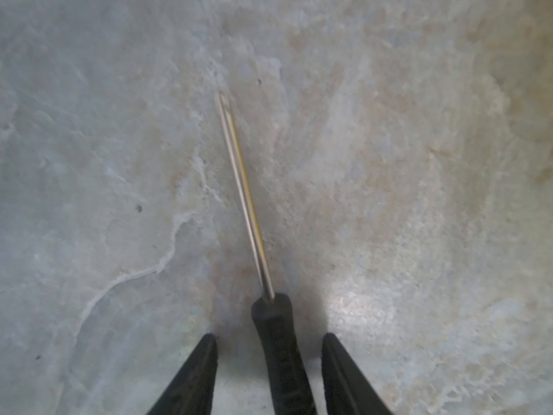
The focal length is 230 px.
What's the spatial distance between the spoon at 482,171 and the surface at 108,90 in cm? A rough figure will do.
not in this picture
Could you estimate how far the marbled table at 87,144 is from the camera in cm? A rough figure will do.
8
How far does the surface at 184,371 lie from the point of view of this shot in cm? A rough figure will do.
7
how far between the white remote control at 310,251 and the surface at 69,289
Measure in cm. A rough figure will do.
not in this picture
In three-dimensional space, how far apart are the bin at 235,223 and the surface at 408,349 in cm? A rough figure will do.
bin not found
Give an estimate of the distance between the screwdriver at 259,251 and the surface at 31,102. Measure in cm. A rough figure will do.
10
